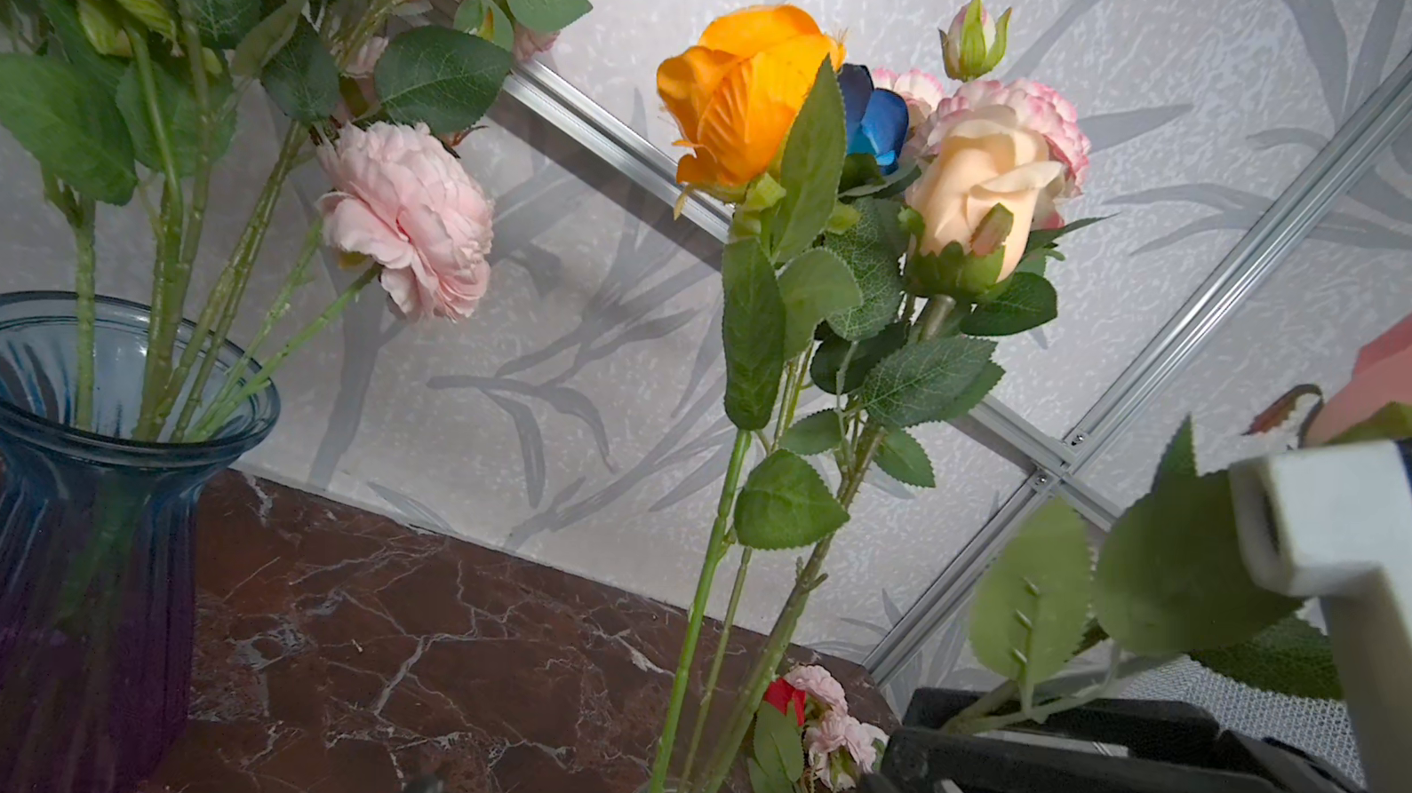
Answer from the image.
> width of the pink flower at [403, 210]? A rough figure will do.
About 6cm, judging by the image.
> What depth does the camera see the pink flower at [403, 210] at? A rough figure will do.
23cm.
